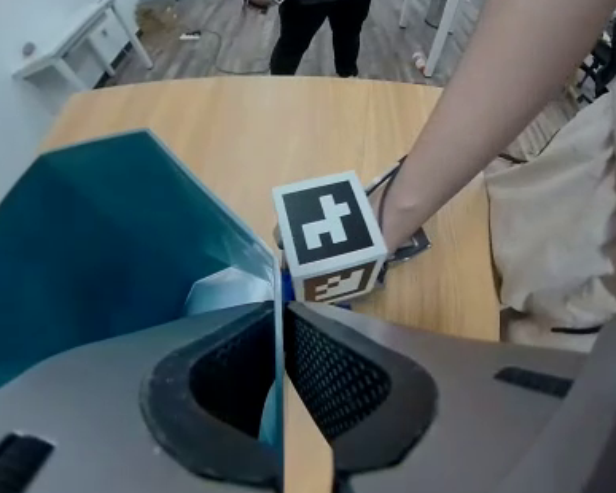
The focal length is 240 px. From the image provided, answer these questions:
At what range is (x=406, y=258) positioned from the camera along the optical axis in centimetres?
25.4

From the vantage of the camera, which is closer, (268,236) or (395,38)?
(268,236)

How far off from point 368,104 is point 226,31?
2297mm

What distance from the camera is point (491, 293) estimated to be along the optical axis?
366 millimetres

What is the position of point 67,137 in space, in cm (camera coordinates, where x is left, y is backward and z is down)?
(68.9, -44.5, -27.1)

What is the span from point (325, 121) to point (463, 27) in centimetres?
277.7

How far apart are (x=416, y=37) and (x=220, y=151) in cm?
232.2

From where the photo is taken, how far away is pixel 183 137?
17.08 inches

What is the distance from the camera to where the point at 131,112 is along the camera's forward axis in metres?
0.455

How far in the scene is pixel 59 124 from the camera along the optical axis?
46.0cm

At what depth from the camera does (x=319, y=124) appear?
0.435 metres

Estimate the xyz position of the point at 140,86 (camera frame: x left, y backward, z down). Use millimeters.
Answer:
(468, -475, -426)

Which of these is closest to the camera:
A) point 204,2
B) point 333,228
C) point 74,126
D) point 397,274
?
point 333,228

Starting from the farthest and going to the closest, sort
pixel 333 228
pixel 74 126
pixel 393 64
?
pixel 393 64, pixel 74 126, pixel 333 228

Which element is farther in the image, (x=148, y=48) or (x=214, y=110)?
(x=148, y=48)

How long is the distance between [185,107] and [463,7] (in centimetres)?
358.8

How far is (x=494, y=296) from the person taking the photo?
36.5 centimetres

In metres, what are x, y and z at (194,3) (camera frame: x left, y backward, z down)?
(1.399, -1.838, -2.997)

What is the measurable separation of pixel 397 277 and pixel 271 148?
315mm

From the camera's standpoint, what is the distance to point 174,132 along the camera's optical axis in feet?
1.432

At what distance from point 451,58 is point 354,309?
90.48 inches

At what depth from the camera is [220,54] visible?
5.052 feet
